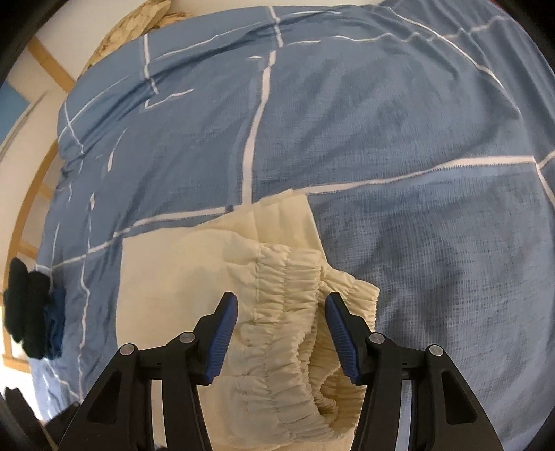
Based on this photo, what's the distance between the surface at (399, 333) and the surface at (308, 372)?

5.8 cm

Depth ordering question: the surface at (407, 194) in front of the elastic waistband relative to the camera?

no

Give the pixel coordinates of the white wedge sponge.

not visible

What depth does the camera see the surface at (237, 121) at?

19.9 cm

